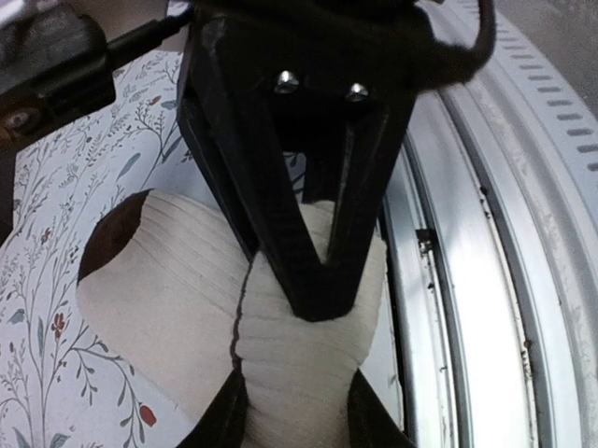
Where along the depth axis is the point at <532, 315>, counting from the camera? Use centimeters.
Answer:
8.6 cm
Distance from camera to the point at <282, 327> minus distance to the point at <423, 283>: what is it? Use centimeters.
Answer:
-2.3 cm
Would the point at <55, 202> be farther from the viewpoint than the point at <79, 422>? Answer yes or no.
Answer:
Yes
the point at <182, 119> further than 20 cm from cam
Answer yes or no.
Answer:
No
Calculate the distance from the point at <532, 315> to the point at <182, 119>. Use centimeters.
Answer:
14.3 cm
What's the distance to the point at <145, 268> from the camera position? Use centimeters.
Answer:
13.8 cm
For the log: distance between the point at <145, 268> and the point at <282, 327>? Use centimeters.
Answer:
8.7 cm
